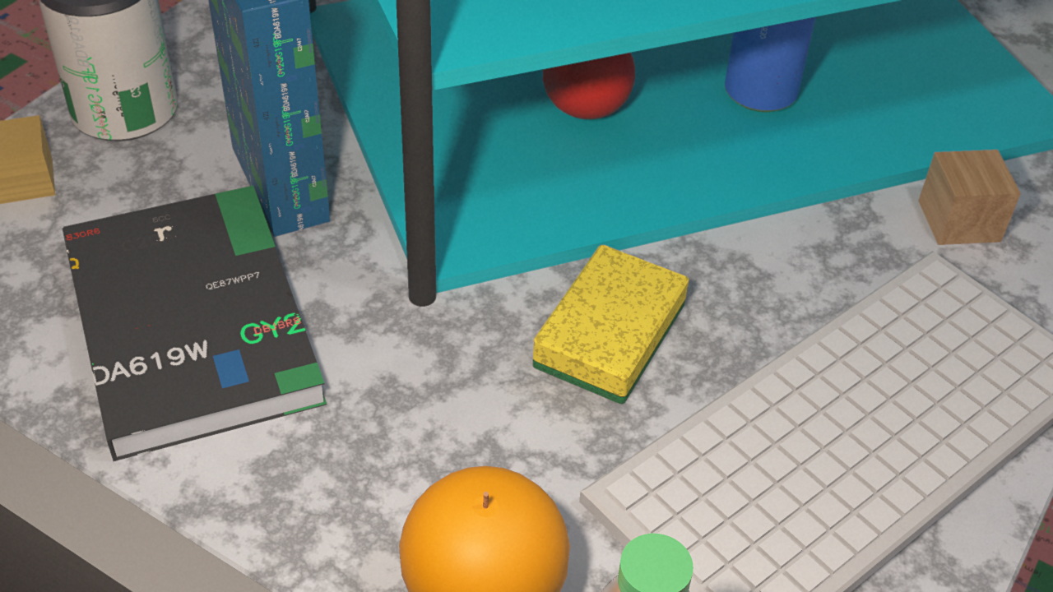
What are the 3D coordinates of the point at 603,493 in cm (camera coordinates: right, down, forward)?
(4.1, 10.6, 71.6)

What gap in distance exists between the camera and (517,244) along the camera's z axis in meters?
0.85

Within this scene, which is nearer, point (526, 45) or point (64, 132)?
point (526, 45)

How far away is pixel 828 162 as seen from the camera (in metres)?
0.92

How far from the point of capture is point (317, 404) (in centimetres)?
76.7

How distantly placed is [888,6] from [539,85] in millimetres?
297

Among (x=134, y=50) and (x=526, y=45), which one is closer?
(x=526, y=45)

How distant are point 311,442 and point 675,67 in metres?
0.41

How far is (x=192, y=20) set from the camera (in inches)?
40.24

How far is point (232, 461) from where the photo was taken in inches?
29.09

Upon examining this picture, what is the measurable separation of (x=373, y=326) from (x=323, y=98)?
0.744ft

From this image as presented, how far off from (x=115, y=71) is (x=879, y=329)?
515 mm

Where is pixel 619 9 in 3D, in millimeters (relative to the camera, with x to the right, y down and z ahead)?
(52, -162, 756)

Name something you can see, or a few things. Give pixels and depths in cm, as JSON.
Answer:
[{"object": "book", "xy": [189, 322], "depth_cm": 78.2}, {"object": "sponge", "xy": [609, 323], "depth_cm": 78.5}]

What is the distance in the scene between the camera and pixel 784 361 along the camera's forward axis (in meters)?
0.79

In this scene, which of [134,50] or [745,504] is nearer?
[745,504]

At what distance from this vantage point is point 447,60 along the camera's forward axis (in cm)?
71.8

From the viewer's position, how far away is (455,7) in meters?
0.75
